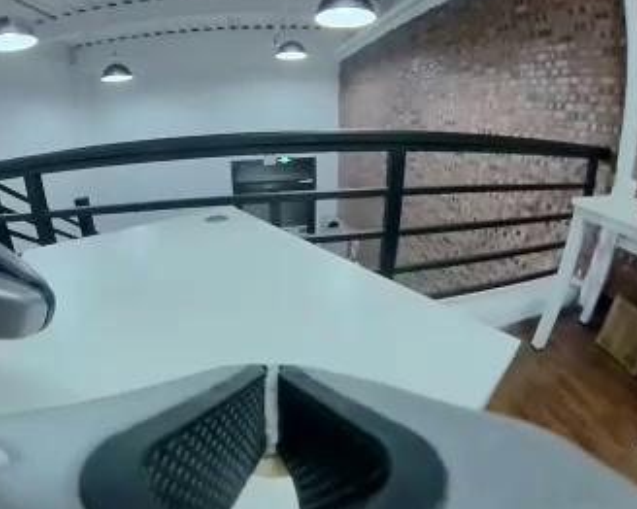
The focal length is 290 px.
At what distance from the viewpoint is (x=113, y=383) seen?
0.887 ft

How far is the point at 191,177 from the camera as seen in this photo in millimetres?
5031

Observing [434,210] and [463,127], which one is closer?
[463,127]

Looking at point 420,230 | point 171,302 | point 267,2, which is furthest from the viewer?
point 267,2

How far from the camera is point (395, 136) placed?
1045 millimetres

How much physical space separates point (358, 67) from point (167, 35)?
360.1cm

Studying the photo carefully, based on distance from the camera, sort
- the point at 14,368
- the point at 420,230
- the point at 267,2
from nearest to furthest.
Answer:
the point at 14,368, the point at 420,230, the point at 267,2

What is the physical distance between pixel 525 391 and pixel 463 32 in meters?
3.054

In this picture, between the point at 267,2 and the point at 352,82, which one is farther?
the point at 352,82

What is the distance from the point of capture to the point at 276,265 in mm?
548

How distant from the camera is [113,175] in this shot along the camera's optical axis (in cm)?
455.4

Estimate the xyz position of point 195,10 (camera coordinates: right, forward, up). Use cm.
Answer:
(-162.9, 304.7, 339.7)

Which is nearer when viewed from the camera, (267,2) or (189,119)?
(267,2)

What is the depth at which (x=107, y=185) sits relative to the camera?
15.027 feet

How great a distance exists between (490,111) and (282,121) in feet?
13.024

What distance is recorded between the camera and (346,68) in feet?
16.914

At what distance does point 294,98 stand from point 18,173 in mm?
5279

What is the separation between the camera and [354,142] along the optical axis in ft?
3.377

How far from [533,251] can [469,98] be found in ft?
6.035

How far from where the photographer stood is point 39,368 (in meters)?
0.260

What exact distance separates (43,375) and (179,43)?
6032 mm

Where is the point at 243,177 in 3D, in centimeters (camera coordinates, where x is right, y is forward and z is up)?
(-149.6, 566.1, 154.6)

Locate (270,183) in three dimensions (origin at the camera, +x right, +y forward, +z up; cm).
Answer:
(-96.0, 584.0, 144.9)
